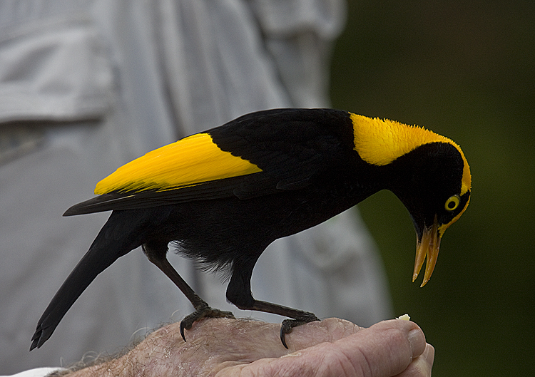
The span of the regent bowerbird located at (x=265, y=197) from edge to edge is 0.085 meters.
